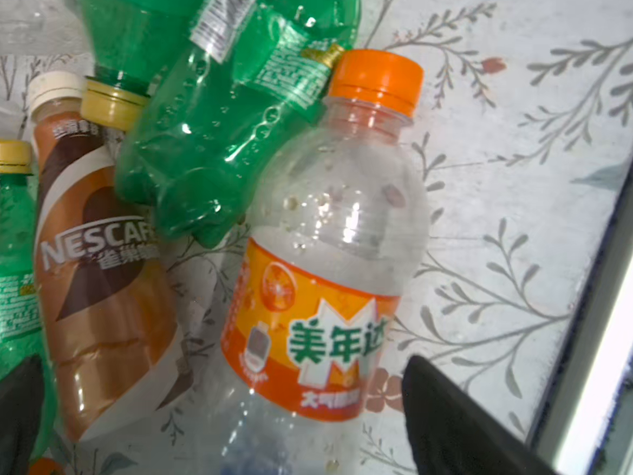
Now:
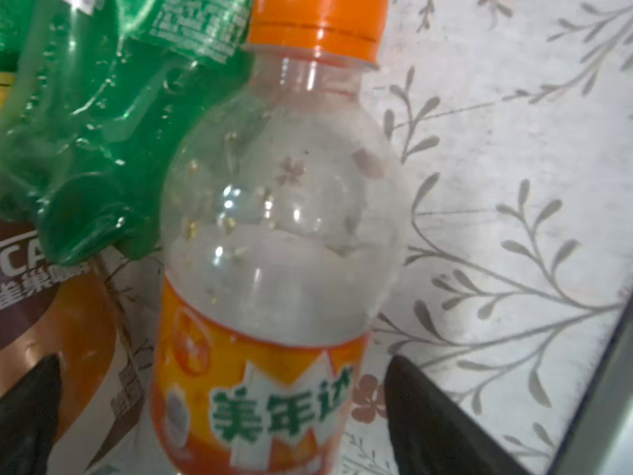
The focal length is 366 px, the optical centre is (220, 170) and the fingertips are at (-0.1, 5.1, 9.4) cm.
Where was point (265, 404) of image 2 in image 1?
[329, 333]
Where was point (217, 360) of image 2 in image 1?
[299, 298]
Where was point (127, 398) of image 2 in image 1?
[186, 364]
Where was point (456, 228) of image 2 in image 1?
[454, 250]
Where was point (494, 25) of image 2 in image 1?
[484, 111]
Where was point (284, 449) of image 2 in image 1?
[338, 372]
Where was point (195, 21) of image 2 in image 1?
[290, 79]
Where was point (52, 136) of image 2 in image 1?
[178, 140]
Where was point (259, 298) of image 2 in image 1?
[330, 258]
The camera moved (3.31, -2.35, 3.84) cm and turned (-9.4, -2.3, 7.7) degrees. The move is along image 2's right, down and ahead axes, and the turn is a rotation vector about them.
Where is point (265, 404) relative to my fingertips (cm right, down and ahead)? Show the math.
In image 1: (329, 333)
Lens distortion: small
Corrected for the turn = (329, 333) rotated by (9.4, 2.3, -7.7) degrees = (355, 251)
Parallax in y = 251 - 404 = -153 px
Pixels from centre = 251 - 170 = 81 px
Depth = (focal length · move down - pixels from centre · move ahead) / parallax = (366 · (-2.35) - 81 · 3.84) / (-153) = (-860.1 - 311.04) / (-153) = -1171.14 / (-153) = 7.7 cm
Right of the camera ≈ 0.9 cm
Down from the camera ≈ 4.6 cm
From the fingertips = (right, down, depth) - fingertips = (0.9, 4.6, 7.7) - (-0.1, 5.1, 9.4) = (1.0, -0.5, -1.7) cm
Would the fingertips close on that exact spot? maybe
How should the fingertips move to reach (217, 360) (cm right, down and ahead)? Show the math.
In image 1: (299, 298)
Lens distortion: small
Corrected for the turn = (299, 298) rotated by (9.4, 2.3, -7.7) degrees = (323, 223)
Parallax in y = 223 - 360 = -137 px
Pixels from centre = 223 - 170 = 53 px
Depth = (focal length · move down - pixels from centre · move ahead) / parallax = (366 · (-2.35) - 53 · 3.84) / (-137) = (-860.1 - 203.52) / (-137) = -1063.62 / (-137) = 7.8 cm
Right of the camera ≈ -0.1 cm
Down from the camera ≈ 3.8 cm
From the fingertips = (right, down, depth) - fingertips = (-0.1, 3.8, 7.8) - (-0.1, 5.1, 9.4) = (0.0, -1.3, -1.6) cm
Would the fingertips close on that exact spot? no
